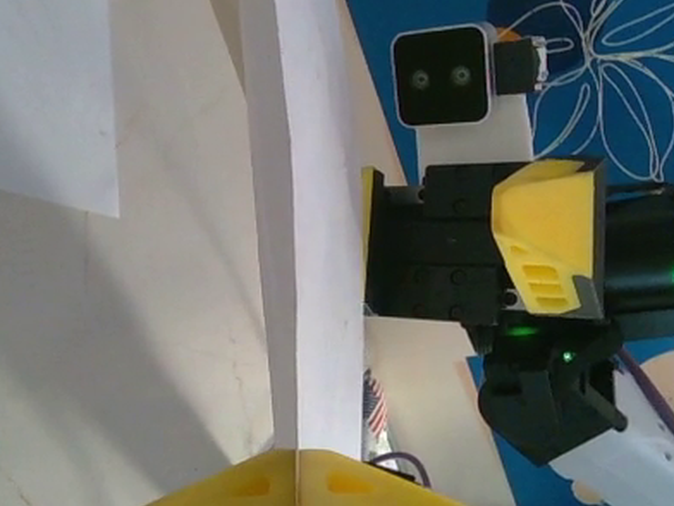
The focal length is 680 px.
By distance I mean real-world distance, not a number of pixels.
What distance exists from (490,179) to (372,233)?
0.055 m

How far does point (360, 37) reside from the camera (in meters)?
0.735

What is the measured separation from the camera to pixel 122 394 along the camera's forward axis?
0.494 metres

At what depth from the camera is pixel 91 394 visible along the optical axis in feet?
1.540

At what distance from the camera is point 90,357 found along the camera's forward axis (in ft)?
1.558

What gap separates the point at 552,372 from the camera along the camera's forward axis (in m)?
0.357

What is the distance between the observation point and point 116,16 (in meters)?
0.580

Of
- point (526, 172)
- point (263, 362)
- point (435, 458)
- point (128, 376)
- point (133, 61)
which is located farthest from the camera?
point (435, 458)

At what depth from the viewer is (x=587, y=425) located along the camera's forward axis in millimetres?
373

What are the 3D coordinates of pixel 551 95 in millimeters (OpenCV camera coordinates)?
(214, -158, 690)

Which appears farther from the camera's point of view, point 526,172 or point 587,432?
point 587,432

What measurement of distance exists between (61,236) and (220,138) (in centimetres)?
24.9

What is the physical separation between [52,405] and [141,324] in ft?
0.348

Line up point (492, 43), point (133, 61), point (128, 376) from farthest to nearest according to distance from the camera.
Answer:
point (133, 61), point (128, 376), point (492, 43)

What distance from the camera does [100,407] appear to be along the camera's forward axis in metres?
0.473

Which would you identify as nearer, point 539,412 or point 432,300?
point 432,300

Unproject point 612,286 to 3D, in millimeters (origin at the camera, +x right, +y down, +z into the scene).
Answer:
(131, 16, 333)

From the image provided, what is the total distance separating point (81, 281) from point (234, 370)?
0.614 feet

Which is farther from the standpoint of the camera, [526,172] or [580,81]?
[580,81]

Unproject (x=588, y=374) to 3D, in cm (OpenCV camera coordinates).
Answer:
(13.6, 6.6, 37.8)

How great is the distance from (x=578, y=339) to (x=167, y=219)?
1.185 ft

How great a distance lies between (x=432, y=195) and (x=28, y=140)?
1.035 feet

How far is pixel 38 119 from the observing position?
478mm
